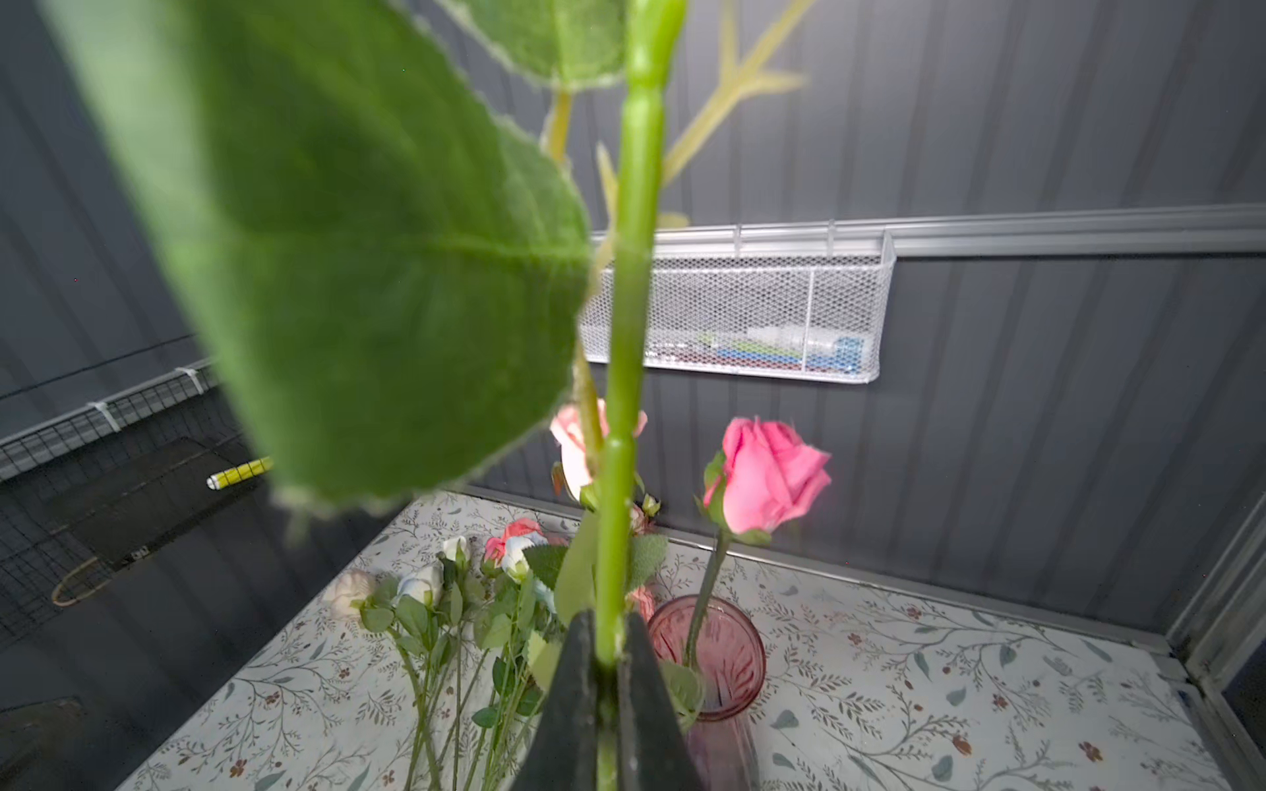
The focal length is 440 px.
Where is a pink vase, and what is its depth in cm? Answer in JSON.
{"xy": [727, 652], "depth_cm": 38.5}
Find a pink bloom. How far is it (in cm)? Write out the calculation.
Location: (775, 479)
Edge pixels: (725, 475), (827, 474)
Span in pixels = sqrt((827 - 725)**2 + (475 - 474)**2) = 102 px
True span ~ 4.8 cm
Depth = focal length * true span / span in pixels = 440 * 4.8 / 102 = 20.7 cm
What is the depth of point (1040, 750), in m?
0.452
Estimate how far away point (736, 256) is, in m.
0.505
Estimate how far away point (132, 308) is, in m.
0.549
